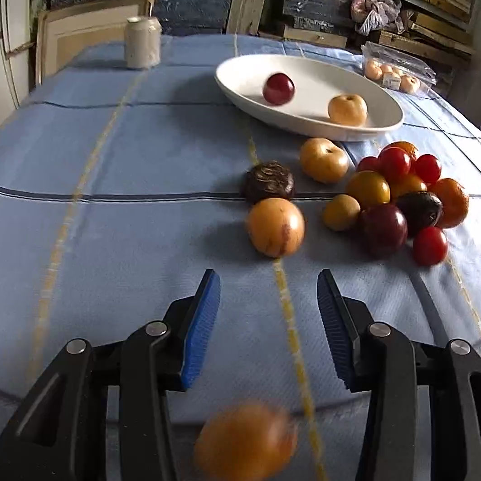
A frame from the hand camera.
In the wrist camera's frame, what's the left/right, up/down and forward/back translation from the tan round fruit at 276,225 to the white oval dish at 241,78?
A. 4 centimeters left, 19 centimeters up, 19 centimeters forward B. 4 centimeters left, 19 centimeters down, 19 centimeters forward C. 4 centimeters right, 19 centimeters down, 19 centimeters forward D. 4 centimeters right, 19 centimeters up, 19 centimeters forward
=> A.
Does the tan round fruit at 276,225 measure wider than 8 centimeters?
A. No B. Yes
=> A.
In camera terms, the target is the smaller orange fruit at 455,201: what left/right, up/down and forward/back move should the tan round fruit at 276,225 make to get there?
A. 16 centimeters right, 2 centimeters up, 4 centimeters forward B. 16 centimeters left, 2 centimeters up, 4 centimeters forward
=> A.
